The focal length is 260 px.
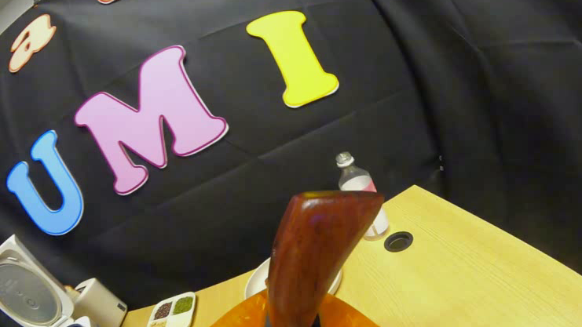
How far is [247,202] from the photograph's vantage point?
25.64 inches

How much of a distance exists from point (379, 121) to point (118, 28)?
84.1 cm

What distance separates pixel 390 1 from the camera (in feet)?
2.022

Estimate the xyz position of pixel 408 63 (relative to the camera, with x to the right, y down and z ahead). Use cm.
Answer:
(38.8, -38.4, 71.8)

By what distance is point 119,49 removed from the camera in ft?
1.628

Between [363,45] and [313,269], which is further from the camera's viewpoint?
[363,45]

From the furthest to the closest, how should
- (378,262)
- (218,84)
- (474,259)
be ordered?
(218,84) → (378,262) → (474,259)

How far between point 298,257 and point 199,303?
0.580m

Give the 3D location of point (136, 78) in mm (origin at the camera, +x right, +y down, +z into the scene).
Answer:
(-397, -258, 527)

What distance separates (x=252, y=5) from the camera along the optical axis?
0.577 meters

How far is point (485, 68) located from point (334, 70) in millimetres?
451

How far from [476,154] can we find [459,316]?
622mm

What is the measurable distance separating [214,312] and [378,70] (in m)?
0.857

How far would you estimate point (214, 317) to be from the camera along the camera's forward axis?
42.2cm

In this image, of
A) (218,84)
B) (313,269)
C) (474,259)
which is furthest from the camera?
(218,84)

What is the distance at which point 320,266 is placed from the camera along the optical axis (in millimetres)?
79

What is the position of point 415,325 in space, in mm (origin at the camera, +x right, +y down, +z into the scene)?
(170, 243, 240)

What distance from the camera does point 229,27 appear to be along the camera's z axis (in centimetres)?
57.3

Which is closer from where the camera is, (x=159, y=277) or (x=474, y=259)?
(x=474, y=259)

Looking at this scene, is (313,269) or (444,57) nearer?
(313,269)

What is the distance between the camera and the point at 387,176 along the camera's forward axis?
0.750 m

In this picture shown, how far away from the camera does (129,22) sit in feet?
1.604

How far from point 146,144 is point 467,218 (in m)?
0.745
